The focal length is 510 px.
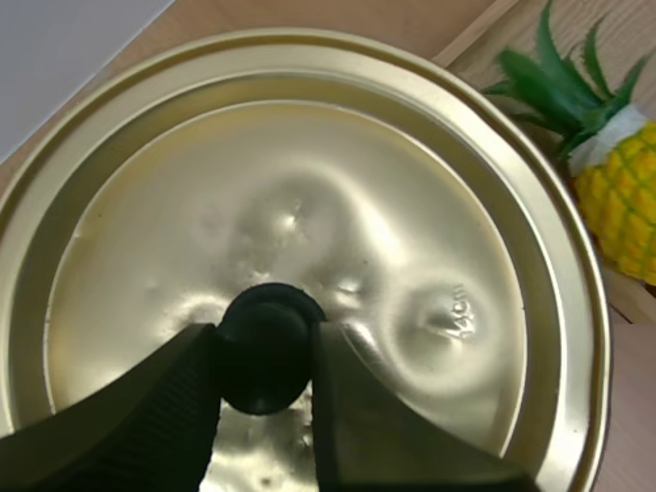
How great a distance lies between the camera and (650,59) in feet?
0.840

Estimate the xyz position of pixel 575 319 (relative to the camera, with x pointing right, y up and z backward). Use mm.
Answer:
(62, -18, -132)

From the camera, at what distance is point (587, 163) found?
0.713 ft

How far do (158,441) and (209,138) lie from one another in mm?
84

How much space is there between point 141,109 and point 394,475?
11.7cm

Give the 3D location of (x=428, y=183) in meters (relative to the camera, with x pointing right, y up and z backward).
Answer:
(0.027, 0.017, -0.140)

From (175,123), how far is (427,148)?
71 millimetres

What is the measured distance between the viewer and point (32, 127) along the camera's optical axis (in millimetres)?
300

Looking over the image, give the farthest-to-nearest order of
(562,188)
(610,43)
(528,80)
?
(610,43) → (528,80) → (562,188)

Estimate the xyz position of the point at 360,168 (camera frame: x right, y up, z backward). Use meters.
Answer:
(0.009, 0.022, -0.141)

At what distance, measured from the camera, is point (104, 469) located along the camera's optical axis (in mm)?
68

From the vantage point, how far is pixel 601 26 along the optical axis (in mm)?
261

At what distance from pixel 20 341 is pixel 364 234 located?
0.099m

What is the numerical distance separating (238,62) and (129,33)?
0.681 feet

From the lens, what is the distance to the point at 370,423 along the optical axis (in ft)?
0.238

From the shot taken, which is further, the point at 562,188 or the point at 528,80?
the point at 528,80

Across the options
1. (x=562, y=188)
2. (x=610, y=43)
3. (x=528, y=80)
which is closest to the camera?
(x=562, y=188)

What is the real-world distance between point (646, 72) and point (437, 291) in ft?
0.659

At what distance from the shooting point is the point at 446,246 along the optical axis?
14.1 cm

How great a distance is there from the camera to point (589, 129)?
210 mm

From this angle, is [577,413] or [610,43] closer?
[577,413]

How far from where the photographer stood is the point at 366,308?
14.3 centimetres
